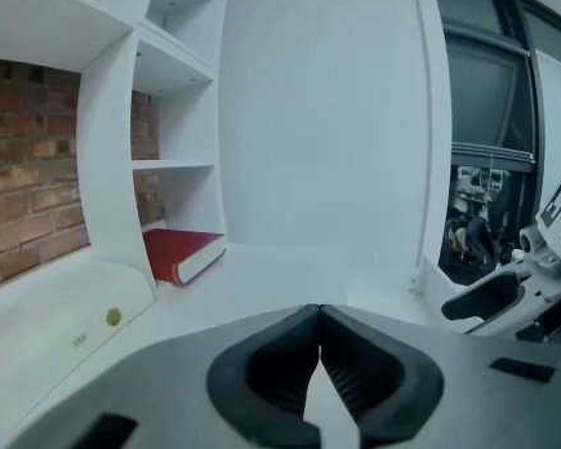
1. how far away is the surface at (361, 185) from the camera in this shot
75.0 centimetres
2. how far away is the surface at (361, 334) from the camera in this shot
6.6 centimetres
3. how far away is the surface at (413, 310) from the camera in this shot
41.8 centimetres
4. how far away is the surface at (208, 189) from the camera in this shot
56.7 centimetres
